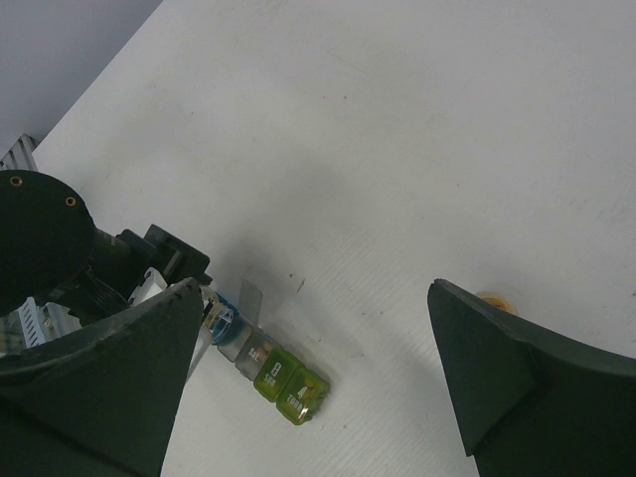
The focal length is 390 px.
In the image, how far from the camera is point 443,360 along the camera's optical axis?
0.132m

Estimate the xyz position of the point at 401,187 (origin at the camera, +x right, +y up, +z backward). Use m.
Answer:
(0.078, 0.051, -0.367)

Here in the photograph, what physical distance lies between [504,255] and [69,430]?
1.012 feet

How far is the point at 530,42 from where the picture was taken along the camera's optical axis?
359mm

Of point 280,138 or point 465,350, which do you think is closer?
point 465,350

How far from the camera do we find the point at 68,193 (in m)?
0.181

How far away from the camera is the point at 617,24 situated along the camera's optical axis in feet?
1.083

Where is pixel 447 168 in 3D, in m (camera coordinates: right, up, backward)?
(0.117, 0.067, -0.353)

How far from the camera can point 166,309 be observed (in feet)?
0.374

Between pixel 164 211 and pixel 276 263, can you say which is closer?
pixel 276 263

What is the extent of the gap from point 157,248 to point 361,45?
0.334 metres

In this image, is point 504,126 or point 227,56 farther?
point 227,56

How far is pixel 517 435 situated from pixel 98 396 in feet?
0.296

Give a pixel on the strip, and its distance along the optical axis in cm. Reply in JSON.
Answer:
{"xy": [282, 383], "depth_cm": 32.9}

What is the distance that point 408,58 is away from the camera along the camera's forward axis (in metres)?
0.413

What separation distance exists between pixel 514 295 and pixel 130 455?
0.282 metres

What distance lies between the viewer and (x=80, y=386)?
2.88 inches

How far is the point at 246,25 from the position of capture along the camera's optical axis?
1.821 ft
